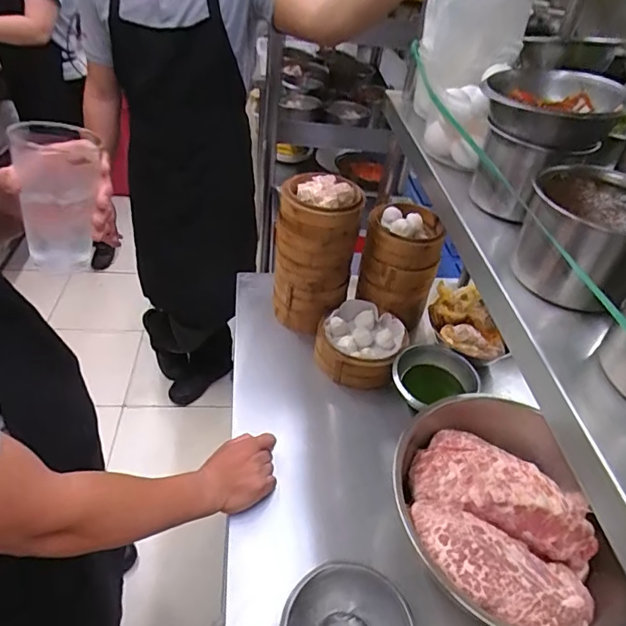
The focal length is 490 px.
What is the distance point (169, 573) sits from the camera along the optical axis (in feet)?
4.643

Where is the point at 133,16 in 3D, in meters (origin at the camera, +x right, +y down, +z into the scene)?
(-0.422, -0.695, 1.153)

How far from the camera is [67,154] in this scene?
51.6 cm

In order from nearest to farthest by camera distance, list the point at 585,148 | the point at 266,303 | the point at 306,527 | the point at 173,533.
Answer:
the point at 585,148 < the point at 306,527 < the point at 266,303 < the point at 173,533

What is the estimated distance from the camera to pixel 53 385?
0.643 m

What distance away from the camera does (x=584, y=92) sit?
1.789 ft

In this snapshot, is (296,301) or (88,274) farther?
(88,274)

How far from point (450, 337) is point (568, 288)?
0.456 m

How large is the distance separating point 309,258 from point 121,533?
534 millimetres

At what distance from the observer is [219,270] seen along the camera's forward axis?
5.954 feet

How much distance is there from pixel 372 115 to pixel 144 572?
161.2 centimetres

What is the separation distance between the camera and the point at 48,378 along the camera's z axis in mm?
627

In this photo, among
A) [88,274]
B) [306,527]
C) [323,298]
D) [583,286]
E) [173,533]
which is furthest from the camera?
[88,274]

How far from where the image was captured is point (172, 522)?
0.607 m

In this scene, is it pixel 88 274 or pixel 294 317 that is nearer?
pixel 294 317

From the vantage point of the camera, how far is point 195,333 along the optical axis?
172.2 centimetres

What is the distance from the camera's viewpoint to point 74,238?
1.779ft

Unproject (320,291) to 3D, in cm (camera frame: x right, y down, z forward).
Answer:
(1.4, -3.8, 88.2)

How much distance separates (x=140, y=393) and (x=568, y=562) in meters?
1.682

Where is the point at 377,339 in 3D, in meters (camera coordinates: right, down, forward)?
(0.120, 0.050, 0.917)

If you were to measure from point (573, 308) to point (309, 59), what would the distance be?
1.733 meters

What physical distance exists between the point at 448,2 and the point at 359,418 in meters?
0.649

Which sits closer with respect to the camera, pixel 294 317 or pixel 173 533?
pixel 294 317
